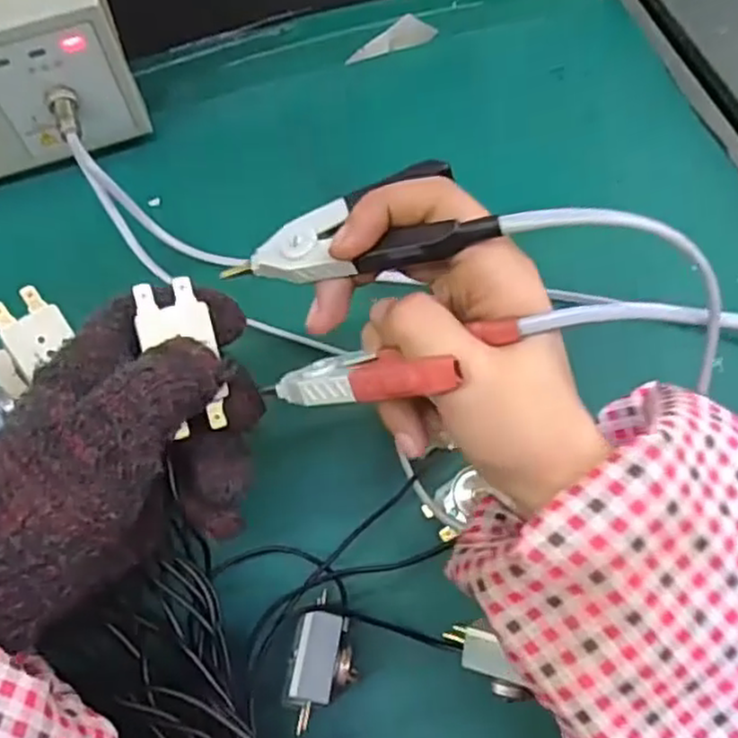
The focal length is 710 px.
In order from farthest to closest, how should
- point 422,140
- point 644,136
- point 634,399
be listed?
point 422,140, point 644,136, point 634,399

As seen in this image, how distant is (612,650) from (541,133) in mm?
378

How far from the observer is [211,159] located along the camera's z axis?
495 millimetres

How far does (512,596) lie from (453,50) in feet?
1.380

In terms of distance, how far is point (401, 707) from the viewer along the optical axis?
320 millimetres

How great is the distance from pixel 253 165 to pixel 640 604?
393 millimetres

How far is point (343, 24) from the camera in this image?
1.759ft

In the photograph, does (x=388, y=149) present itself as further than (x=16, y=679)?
Yes

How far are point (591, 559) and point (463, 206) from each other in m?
0.121

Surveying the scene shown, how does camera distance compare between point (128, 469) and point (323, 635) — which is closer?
point (128, 469)

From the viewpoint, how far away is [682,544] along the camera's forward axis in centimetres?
22.3

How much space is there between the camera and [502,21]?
0.518 m

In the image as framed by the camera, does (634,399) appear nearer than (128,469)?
No

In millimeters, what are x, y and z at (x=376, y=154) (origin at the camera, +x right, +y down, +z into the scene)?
(6, -157, 519)

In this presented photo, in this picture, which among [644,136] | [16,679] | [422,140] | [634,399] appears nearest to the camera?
[16,679]

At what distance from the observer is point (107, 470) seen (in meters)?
0.233

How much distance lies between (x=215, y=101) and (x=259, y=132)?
0.129 ft

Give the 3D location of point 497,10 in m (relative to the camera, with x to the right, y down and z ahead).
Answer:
(0.095, -0.264, 0.523)

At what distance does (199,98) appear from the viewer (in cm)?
50.7

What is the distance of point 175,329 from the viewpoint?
0.888 ft

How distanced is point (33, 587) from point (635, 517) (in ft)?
0.640

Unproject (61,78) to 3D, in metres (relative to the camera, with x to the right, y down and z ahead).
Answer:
(-0.182, -0.172, 0.421)

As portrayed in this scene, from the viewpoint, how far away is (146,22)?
1.957 ft
